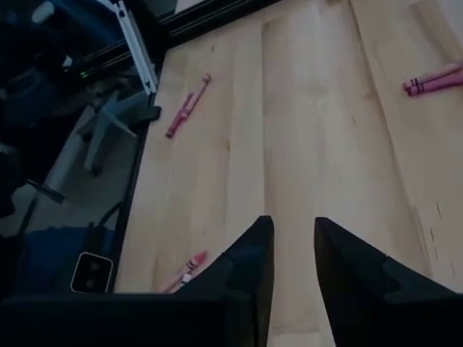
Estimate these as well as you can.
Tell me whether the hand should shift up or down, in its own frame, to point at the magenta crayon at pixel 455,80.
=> Up.
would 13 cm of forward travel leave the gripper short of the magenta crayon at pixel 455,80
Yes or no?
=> Yes.
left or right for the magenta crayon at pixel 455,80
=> Right.
